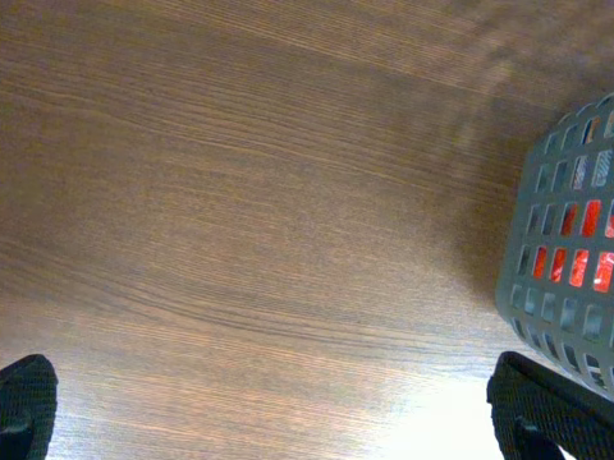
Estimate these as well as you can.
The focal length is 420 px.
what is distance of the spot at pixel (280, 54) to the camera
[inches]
roughly 15.2 in
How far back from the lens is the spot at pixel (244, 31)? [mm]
roughly 381 mm
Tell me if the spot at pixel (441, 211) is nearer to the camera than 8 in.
no
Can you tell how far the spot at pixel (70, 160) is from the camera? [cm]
roughly 36.3 cm
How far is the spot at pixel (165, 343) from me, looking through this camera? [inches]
roughly 14.9 in
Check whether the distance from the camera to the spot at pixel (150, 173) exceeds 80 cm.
no
